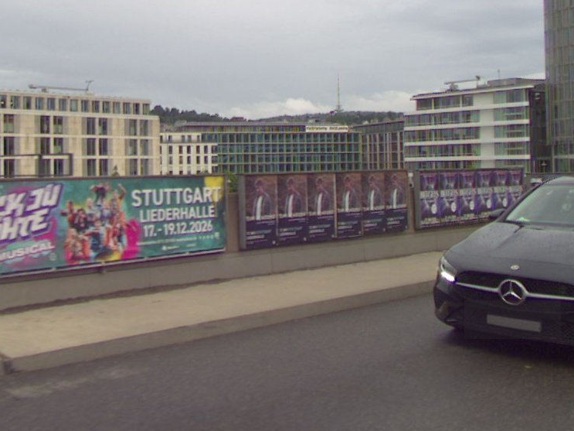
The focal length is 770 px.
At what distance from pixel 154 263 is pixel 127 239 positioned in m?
0.50

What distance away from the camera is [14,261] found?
677 cm

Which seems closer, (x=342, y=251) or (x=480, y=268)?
(x=480, y=268)

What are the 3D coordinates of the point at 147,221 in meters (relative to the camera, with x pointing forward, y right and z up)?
(8.03, -1.46, -0.07)

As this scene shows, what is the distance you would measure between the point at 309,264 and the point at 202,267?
1.85 m

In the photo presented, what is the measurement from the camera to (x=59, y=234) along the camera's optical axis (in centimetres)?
717

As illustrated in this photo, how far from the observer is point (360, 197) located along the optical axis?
436 inches

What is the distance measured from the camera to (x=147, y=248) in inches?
317

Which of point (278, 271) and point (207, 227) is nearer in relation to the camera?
point (207, 227)

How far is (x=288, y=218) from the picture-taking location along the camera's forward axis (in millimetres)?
9820

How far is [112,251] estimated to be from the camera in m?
7.65

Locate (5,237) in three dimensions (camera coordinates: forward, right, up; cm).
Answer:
(672, -255, -21)

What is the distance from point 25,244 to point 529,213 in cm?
481

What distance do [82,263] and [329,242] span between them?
4049mm

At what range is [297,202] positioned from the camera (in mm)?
9976

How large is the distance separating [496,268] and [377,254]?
4.83 metres

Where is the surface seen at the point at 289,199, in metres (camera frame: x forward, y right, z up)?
(9.81, 0.00, 0.20)

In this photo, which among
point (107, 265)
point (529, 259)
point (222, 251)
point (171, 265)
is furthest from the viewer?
point (222, 251)

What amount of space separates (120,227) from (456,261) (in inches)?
125

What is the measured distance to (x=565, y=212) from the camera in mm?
8877

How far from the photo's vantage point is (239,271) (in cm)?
921

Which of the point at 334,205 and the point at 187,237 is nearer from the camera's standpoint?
the point at 187,237

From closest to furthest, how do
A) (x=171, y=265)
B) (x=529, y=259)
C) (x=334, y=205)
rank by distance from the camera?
1. (x=529, y=259)
2. (x=171, y=265)
3. (x=334, y=205)
